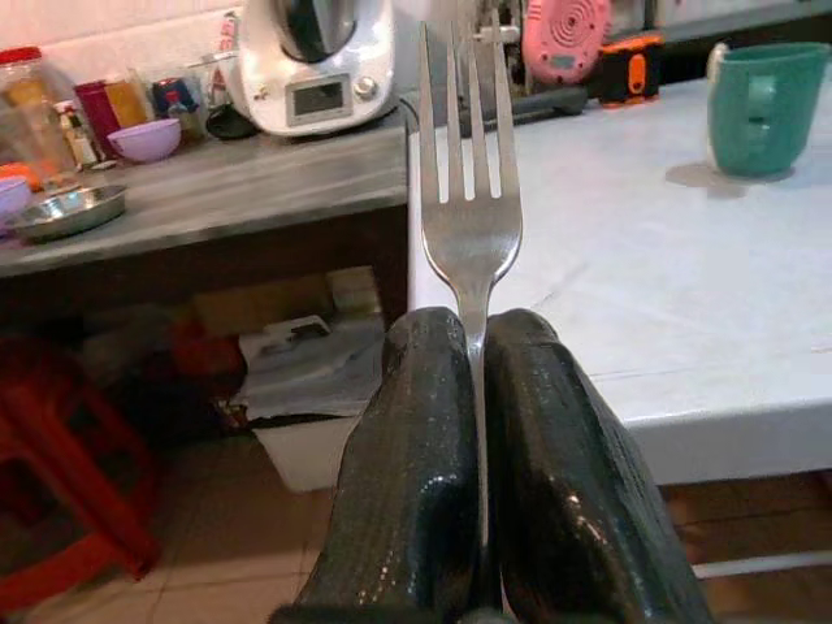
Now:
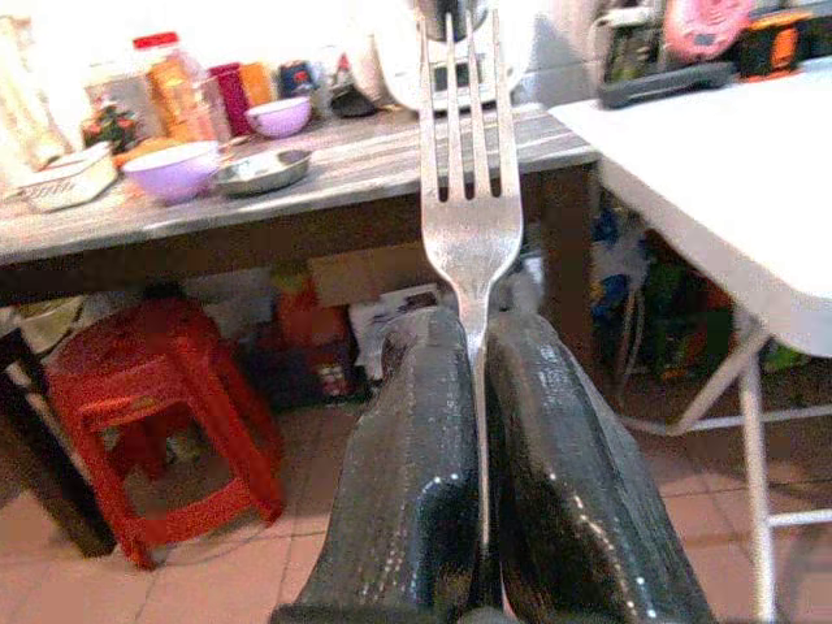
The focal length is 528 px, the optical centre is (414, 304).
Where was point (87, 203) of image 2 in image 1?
out of view
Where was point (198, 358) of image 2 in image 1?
[41, 404]
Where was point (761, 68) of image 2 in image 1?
[619, 93]
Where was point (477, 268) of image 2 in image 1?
moved
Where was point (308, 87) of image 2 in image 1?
[184, 107]
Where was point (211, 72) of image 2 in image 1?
[76, 90]
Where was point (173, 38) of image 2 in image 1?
[32, 54]
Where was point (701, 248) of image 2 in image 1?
hidden
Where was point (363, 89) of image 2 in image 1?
[240, 109]
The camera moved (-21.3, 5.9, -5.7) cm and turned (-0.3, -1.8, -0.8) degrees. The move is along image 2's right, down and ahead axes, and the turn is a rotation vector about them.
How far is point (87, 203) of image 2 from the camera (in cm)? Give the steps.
Match in image 1: out of view, so can't triangulate
Estimated depth ≈ 90.4 cm
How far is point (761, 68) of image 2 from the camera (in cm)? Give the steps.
Match in image 1: (619, 93)
Lens distortion: small
Corrected for the turn = (619, 93) rotated by (0.3, 1.8, 0.8) degrees = (642, 90)
Disparity in x = 642 - 761 = -119 px
Pixels from centre = 642 - 414 = 228 px
Depth = (focal length × move right - pixels from centre × move ahead) / disparity = (528 × (-21.3) - 228 × (-5.7)) / (-119) = (-11246.4 - (-1299.6)) / (-119) = -9946.8 / (-119) = 83.6 cm
